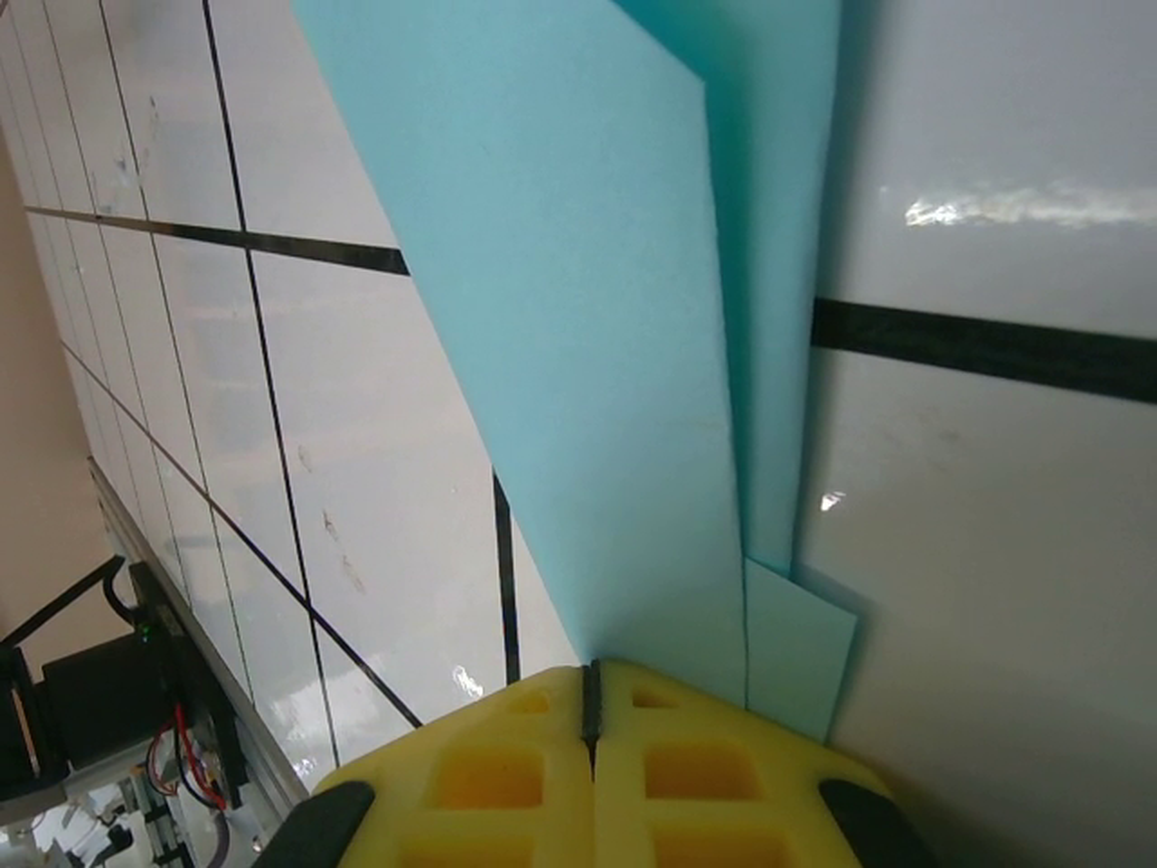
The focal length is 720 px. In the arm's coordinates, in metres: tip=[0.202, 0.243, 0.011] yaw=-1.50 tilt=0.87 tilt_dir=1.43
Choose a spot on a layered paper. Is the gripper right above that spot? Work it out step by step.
Layered paper: at (597, 308)
Spot straight below the gripper: (619, 690)
Gap right in the picture ≈ 0.006 m (measured parallel to the ground, though from here the point appears left of the landing spot)
Gap up in the picture ≈ 0.052 m
Picture right, in the arm's axes = (cos(yaw), sin(yaw)) = (cos(-1.50), sin(-1.50)) = (0.071, -0.997)
Picture up, in the arm's axes = (-sin(yaw), cos(yaw)) = (0.997, 0.071)
Move = gap right × picture right + gap up × picture up = 0.006 × (0.071, -0.997) + 0.052 × (0.997, 0.071) = (0.052, -0.002) m
Target = tip + move = (0.202, 0.243) + (0.052, -0.002) = (0.254, 0.241) m
Length of the move = √(0.052² + (-0.002)²) = 0.052 m
Lined up (within 0.02 m)? 0.052 ≥ 0.02, so no
